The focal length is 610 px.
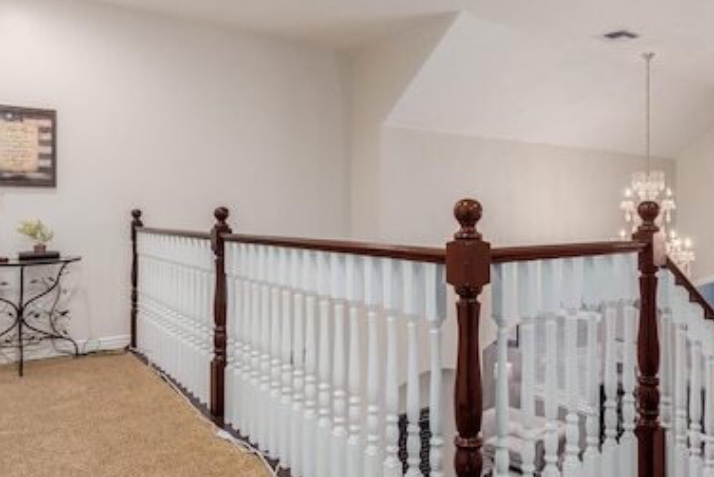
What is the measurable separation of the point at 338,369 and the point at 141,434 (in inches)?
50.5

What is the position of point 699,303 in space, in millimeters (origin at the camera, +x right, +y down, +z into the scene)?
(1434, 270, 2408)

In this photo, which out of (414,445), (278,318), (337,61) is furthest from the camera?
(337,61)

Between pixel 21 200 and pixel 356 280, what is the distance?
333 centimetres

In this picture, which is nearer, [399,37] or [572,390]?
[572,390]

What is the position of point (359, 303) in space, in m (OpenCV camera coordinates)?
(0.02, 0.21, 2.01)

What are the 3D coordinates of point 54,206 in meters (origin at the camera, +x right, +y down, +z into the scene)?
(-2.09, -0.24, 4.50)

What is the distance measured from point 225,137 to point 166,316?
5.69 ft

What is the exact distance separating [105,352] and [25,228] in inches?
40.3

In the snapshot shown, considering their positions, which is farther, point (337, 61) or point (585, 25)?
point (337, 61)

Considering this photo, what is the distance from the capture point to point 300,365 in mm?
2393

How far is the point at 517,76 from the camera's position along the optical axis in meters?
5.25

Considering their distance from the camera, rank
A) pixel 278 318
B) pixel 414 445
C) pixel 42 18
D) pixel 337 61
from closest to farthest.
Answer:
pixel 414 445 → pixel 278 318 → pixel 42 18 → pixel 337 61

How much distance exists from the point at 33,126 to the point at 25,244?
0.81 meters

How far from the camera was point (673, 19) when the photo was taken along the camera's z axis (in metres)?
4.27

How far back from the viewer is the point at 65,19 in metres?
4.48

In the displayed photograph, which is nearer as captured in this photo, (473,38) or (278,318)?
(278,318)

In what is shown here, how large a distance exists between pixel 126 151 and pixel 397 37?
7.59 ft

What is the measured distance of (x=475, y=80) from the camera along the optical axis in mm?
5104

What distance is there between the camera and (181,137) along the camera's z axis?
16.2 ft

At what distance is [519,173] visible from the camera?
6278 mm

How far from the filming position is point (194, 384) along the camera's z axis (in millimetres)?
3464

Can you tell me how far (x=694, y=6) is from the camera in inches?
157
